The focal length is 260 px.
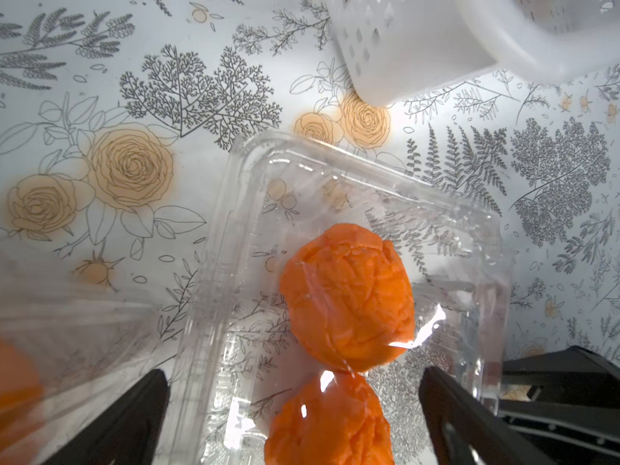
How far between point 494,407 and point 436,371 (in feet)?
0.293

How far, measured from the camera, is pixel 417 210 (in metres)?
0.194

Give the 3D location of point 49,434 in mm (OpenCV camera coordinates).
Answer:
(-117, 85, 109)

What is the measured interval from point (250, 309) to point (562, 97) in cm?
33.6

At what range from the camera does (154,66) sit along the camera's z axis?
0.133 metres

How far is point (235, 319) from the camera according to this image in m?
0.143

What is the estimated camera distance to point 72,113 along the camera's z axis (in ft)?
0.391

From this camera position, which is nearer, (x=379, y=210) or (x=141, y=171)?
(x=141, y=171)

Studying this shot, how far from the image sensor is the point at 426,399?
9.5cm

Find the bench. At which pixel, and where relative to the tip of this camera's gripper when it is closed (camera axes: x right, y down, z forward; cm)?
[35,60], offset (-12.4, -12.7, 1.9)

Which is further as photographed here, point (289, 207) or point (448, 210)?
point (448, 210)

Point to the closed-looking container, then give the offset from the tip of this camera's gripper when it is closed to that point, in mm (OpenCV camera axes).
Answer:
[317,181], offset (12, -80, 71)

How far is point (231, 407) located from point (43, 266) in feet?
0.372

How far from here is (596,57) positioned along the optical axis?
8.9cm

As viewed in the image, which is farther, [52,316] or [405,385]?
[405,385]

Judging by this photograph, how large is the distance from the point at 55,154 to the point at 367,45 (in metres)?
0.163

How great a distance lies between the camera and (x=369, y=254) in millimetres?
132

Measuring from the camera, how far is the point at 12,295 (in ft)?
0.352

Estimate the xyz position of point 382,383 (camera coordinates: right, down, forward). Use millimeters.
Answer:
(47, 93, 176)
